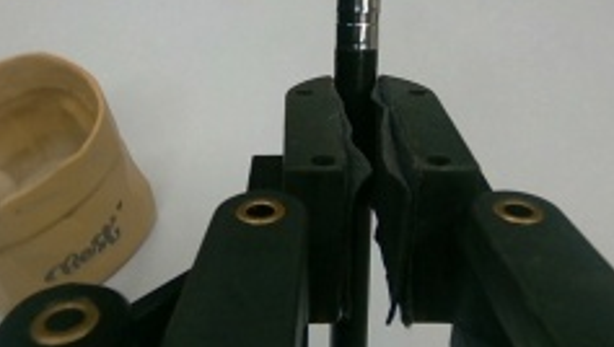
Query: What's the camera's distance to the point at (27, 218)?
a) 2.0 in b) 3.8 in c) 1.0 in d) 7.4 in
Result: d) 7.4 in
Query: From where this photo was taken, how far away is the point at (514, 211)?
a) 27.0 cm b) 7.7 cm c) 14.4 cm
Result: b) 7.7 cm
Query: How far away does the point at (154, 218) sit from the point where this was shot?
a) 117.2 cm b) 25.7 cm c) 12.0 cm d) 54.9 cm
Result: b) 25.7 cm
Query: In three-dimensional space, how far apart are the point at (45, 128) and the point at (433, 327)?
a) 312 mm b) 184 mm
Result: b) 184 mm
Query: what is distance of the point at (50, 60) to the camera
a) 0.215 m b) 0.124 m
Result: a) 0.215 m
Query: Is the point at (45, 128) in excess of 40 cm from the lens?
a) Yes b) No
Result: b) No
